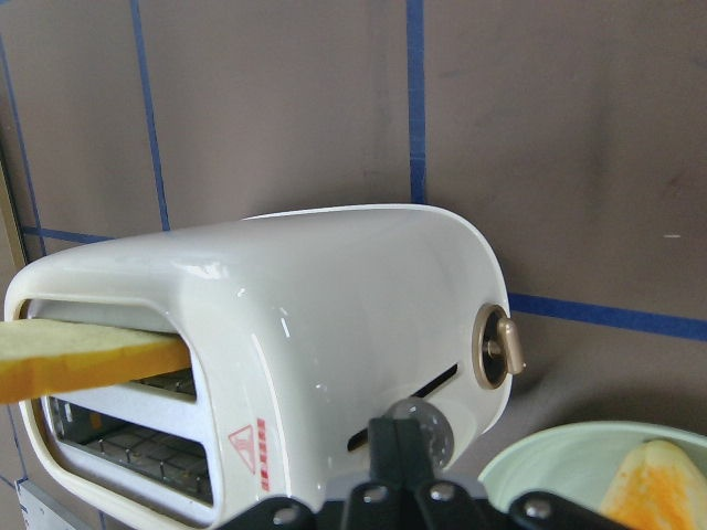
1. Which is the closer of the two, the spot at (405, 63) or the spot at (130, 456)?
Depth-wise, of the spot at (405, 63) and the spot at (130, 456), the nearer is the spot at (130, 456).
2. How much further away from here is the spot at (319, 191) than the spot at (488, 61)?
The distance from the camera to the spot at (319, 191) minus the distance to the spot at (488, 61) comes out to 81 millimetres.
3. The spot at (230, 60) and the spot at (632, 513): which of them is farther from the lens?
Of the spot at (230, 60) and the spot at (632, 513), the more distant from the viewpoint is the spot at (230, 60).
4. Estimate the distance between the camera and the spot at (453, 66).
Relative to the camera, the spot at (453, 66) sits at a depth of 262 millimetres.
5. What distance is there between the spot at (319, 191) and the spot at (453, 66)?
The spot at (319, 191) and the spot at (453, 66) are 116 millimetres apart.
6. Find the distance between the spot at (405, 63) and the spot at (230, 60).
The estimated distance from the spot at (230, 60) to the spot at (405, 63) is 138 millimetres.
